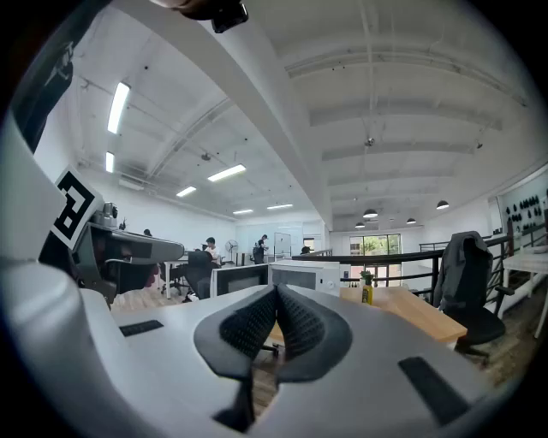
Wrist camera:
the microwave located at 300,275 or the spot at 253,128 in front = microwave located at 300,275
the spot at 278,178 or the spot at 272,278 in front = spot at 272,278
the spot at 198,258 or the spot at 241,161 in front = spot at 198,258
